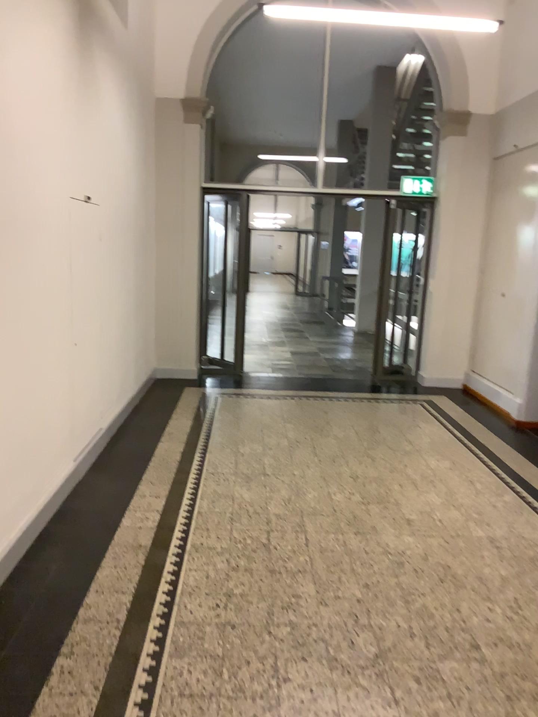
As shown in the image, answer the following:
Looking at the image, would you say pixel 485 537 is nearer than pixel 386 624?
No

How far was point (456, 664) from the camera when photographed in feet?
7.33

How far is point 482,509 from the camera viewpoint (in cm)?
361

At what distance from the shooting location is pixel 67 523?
315 cm

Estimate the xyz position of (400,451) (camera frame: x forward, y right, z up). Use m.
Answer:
(4.60, 1.02, -0.77)

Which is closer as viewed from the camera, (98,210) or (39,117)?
(39,117)

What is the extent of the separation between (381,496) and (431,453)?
0.99 metres

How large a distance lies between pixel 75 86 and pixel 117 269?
1.56 m

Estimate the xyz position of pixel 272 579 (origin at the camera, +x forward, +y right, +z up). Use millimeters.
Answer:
(2754, 18, -1060)

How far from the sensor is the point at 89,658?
2172 millimetres

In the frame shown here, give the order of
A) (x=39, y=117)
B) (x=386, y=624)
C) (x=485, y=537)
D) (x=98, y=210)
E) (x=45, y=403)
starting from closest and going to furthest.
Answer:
(x=386, y=624)
(x=39, y=117)
(x=45, y=403)
(x=485, y=537)
(x=98, y=210)

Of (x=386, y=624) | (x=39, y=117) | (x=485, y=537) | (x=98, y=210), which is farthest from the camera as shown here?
(x=98, y=210)

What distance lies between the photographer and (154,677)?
2098mm

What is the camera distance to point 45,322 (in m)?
3.00

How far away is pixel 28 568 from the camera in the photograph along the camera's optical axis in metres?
2.71

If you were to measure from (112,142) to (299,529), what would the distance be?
116 inches

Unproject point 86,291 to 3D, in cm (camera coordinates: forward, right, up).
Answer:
(375, -114, 37)

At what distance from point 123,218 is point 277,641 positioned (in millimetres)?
3504

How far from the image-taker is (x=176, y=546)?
119 inches

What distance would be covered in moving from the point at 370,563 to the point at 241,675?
1.01m

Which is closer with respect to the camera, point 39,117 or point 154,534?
point 39,117

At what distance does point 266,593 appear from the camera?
2.64 metres

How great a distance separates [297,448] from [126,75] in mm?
3239
